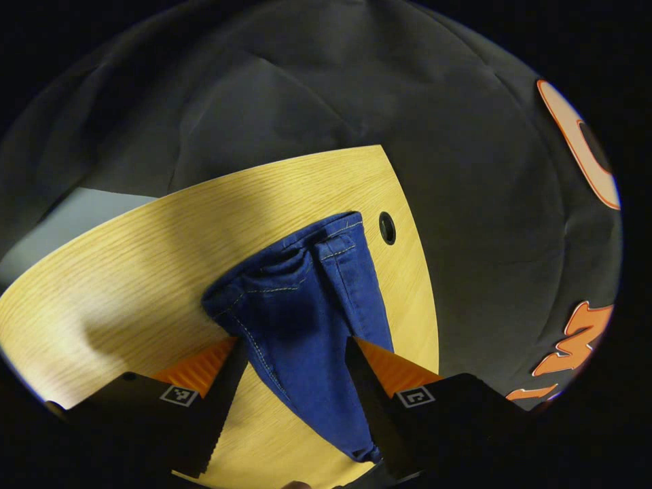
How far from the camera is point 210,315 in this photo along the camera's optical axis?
0.124 meters

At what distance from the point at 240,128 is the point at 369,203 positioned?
0.391m

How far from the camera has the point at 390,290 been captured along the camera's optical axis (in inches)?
13.22

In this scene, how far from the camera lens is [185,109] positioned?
37.7cm

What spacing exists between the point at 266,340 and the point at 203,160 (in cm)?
64.3

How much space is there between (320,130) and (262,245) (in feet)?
1.195

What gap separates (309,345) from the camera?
174 millimetres

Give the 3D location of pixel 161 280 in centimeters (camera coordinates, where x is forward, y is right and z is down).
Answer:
(10.6, -10.2, 2.5)

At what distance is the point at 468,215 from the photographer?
342 mm

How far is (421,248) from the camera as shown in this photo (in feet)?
1.485

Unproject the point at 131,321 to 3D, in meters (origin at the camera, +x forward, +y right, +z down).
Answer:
(0.084, -0.116, 0.054)

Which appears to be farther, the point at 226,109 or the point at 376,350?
the point at 226,109

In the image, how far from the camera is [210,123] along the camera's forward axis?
1.408 ft

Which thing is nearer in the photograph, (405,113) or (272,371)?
(272,371)

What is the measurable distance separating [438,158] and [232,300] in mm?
393

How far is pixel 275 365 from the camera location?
0.149 meters

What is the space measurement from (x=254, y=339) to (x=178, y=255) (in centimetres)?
8.9

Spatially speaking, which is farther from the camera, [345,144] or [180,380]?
[345,144]

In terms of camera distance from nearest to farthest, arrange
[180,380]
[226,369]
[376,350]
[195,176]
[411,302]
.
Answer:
1. [180,380]
2. [226,369]
3. [376,350]
4. [411,302]
5. [195,176]

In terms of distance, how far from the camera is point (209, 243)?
0.136 metres

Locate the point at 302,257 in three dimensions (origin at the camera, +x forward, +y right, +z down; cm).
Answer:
(18.2, -2.0, 1.3)

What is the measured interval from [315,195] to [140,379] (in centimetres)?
22.8

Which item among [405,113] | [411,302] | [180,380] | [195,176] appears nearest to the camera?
[180,380]
